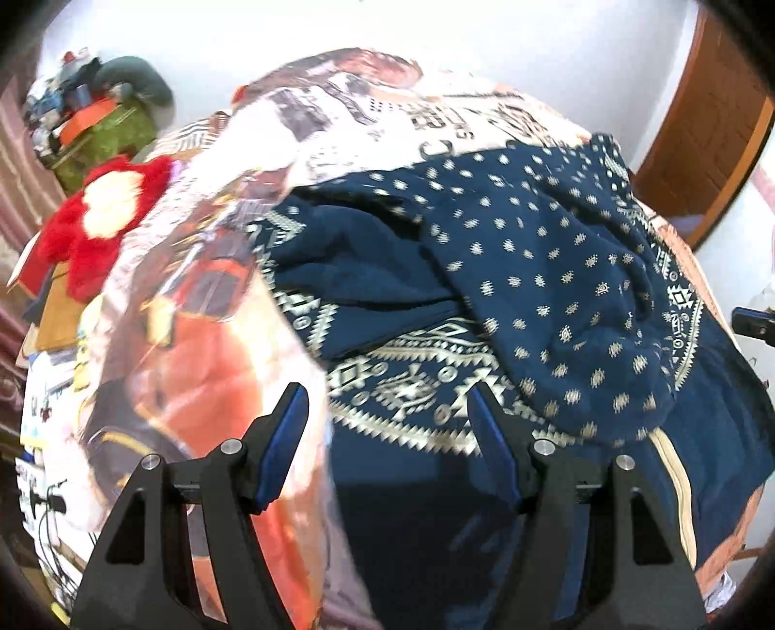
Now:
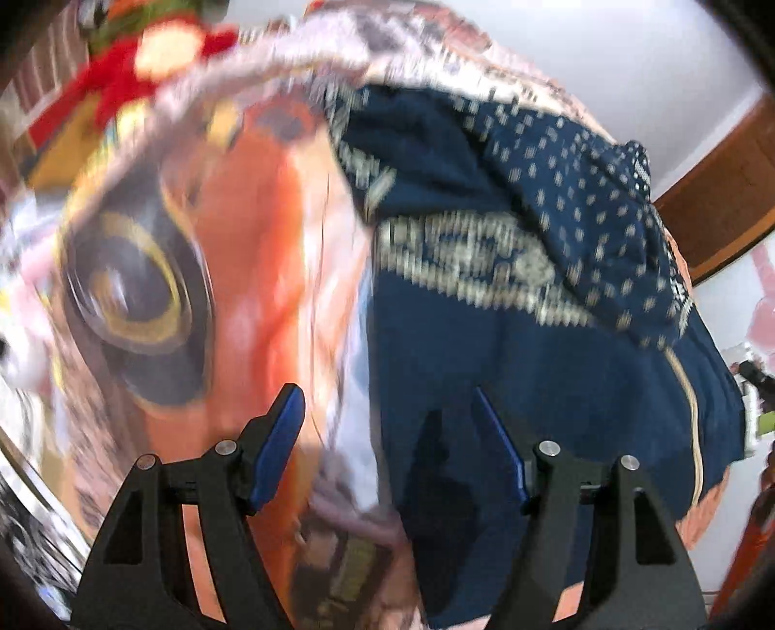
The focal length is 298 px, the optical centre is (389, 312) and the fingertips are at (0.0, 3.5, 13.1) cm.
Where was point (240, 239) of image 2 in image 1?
[209, 422]
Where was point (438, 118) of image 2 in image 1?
[363, 216]
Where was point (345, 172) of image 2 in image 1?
[287, 318]
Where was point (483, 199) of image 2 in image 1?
[428, 305]
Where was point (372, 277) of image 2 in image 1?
[330, 431]
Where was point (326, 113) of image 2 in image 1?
[255, 254]
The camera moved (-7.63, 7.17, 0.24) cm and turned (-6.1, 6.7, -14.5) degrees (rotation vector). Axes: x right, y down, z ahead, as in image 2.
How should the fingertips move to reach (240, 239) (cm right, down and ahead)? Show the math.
In image 1: (209, 422)
Lens distortion: too large to triangulate
Estimated depth ≈ 16.3 cm
Right of the camera ≈ -9.1 cm
Down from the camera ≈ -4.5 cm
Offset = (right, down, depth) − fingertips = (-9.1, -4.5, 16.3) − (0.0, 3.5, 13.1) = (-9.1, -8.0, 3.2) cm
Would closing now pinch that exact spot? no
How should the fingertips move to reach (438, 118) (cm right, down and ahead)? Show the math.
In image 1: (363, 216)
Lens distortion: too large to triangulate
Estimated depth ≈ 24.0 cm
Right of the camera ≈ 4.7 cm
Down from the camera ≈ -18.6 cm
Offset = (right, down, depth) − fingertips = (4.7, -18.6, 24.0) − (0.0, 3.5, 13.1) = (4.7, -22.1, 10.9) cm
Would closing now pinch that exact spot? no
